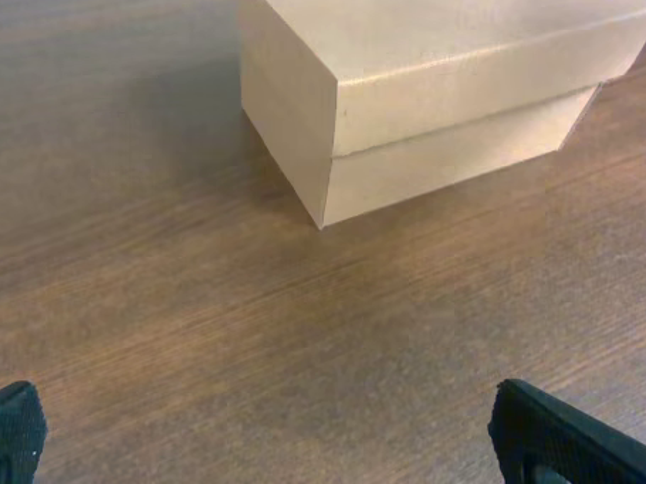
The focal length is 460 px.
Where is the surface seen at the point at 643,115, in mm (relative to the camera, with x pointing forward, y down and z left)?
(383, -98, -248)

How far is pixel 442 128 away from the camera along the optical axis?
0.844ft

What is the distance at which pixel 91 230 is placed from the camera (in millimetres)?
262

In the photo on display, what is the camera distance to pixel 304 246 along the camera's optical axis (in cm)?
27.0

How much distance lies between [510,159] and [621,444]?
0.28m

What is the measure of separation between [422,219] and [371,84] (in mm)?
110

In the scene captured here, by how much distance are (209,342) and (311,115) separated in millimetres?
126

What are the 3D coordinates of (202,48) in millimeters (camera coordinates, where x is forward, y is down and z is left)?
(396, -170, 107)

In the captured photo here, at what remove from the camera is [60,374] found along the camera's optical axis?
8.18 inches

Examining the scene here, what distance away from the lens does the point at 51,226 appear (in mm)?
260

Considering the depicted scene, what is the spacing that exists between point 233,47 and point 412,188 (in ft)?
0.72

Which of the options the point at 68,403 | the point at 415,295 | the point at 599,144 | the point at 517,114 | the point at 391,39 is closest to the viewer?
the point at 68,403

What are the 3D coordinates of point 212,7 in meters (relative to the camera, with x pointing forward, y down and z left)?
(0.444, -0.232, 0.110)

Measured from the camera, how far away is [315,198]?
0.27 m

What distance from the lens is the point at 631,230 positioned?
303 mm

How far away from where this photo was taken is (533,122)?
29.8cm

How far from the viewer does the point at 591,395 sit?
0.23m

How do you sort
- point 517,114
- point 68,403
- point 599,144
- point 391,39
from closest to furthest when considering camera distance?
point 68,403 → point 391,39 → point 517,114 → point 599,144

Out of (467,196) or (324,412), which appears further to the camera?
(467,196)

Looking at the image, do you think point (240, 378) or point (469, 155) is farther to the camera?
point (469, 155)

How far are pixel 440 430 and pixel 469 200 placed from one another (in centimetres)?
15.1

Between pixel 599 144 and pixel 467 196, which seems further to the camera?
pixel 599 144
